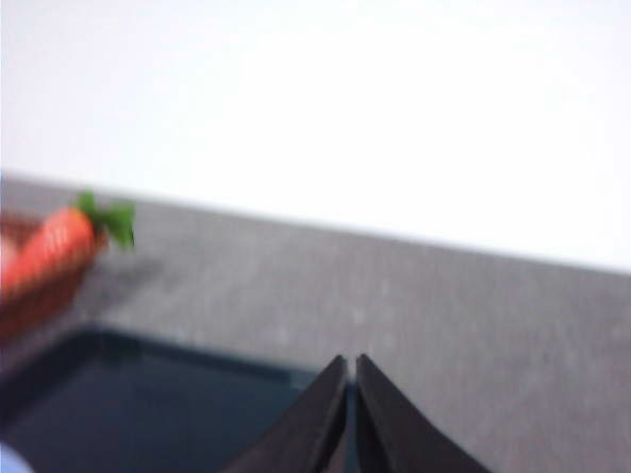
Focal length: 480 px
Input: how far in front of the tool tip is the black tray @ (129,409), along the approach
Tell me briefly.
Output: Measured along the approach axis, the fingertips are short of the black tray @ (129,409) by 17.5cm.
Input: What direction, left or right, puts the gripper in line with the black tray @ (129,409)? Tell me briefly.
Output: To line up with the black tray @ (129,409), the gripper must shift left.
